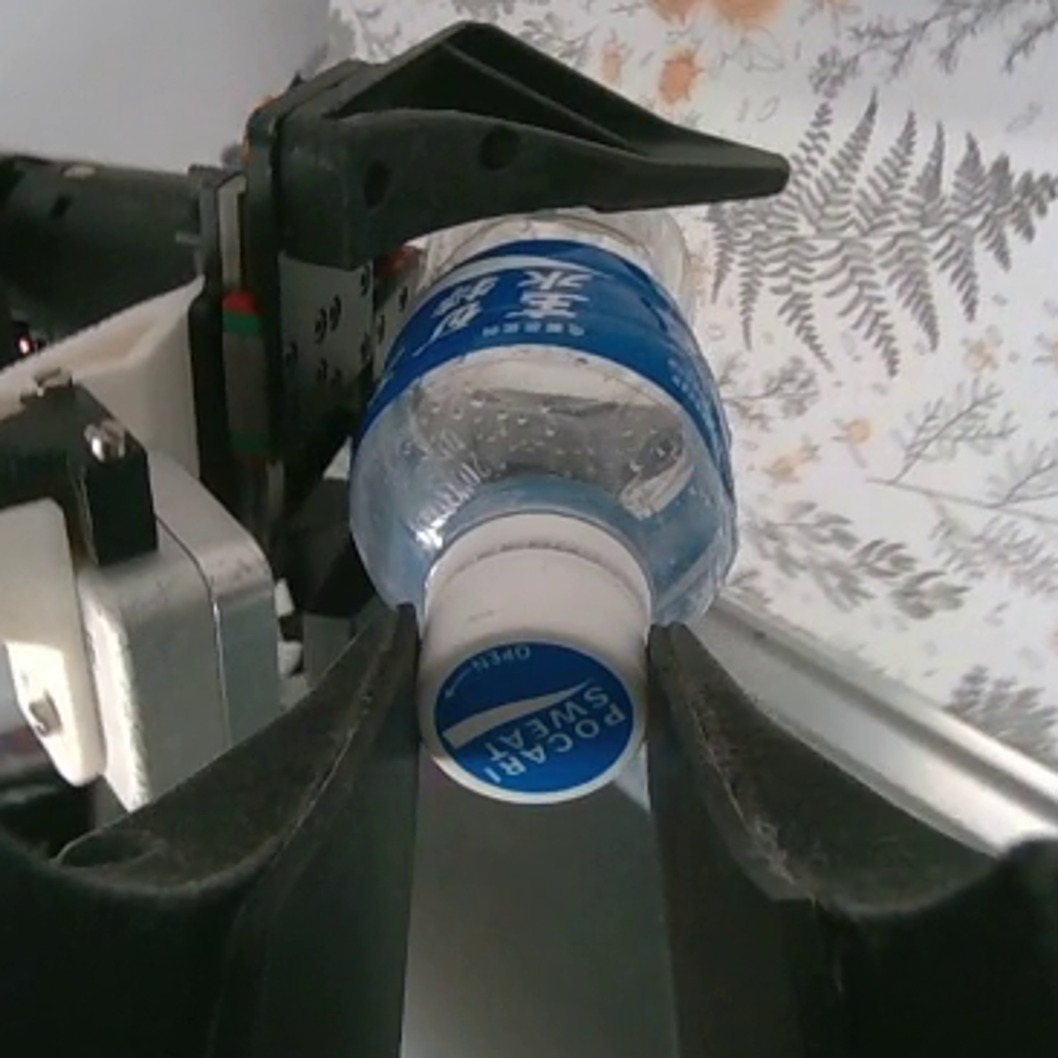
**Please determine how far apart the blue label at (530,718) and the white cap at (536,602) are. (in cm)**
My estimate is 1.4cm.

